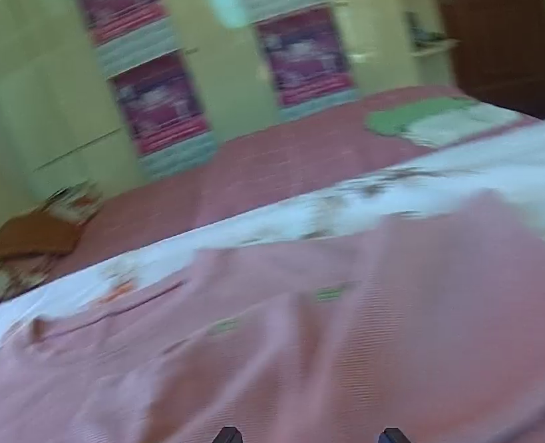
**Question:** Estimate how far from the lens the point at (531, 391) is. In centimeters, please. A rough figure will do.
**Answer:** 17 cm

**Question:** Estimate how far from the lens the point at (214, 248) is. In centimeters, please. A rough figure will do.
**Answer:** 40 cm

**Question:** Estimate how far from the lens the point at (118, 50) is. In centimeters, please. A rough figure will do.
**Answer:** 222 cm

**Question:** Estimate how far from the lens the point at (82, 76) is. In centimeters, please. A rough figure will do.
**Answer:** 225 cm

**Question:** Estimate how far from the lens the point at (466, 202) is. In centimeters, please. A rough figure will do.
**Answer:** 31 cm

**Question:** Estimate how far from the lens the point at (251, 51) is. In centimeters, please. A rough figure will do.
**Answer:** 228 cm

